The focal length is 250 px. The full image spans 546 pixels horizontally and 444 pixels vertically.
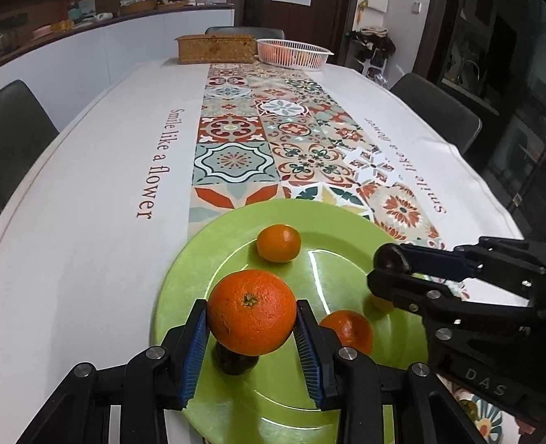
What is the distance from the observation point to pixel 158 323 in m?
0.141

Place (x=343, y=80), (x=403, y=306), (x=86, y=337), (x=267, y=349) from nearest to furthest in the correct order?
(x=267, y=349)
(x=403, y=306)
(x=86, y=337)
(x=343, y=80)

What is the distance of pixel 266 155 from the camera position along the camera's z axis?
322 mm

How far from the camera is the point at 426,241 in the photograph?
0.848 feet

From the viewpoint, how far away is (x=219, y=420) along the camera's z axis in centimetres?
11.0

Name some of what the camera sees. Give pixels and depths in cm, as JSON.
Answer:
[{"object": "woven box", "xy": [216, 46], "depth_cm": 66.1}, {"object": "small mandarin", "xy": [278, 243], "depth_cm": 18.8}, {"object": "green plate", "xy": [340, 259], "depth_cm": 21.6}, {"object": "white basket", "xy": [294, 52], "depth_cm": 68.1}, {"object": "dark fruit", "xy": [234, 361], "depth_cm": 13.0}, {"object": "patterned runner", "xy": [254, 143], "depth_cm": 34.1}]

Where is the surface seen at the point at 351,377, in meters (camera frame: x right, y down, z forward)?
(0.025, 0.047, 0.064)

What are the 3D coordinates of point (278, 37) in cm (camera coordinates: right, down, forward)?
(4.5, -82.7, 90.9)

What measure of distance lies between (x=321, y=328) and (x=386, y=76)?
225.6 cm

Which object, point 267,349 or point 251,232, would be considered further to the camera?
point 251,232

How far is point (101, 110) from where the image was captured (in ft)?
1.352

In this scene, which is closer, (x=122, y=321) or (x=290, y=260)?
(x=122, y=321)

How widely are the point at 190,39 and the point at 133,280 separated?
797 millimetres

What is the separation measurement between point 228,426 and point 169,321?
7.8 centimetres

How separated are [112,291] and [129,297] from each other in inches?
0.71

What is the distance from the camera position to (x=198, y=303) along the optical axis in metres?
0.107

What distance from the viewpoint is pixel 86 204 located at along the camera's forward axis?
229 mm

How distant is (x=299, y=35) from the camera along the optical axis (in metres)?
1.775
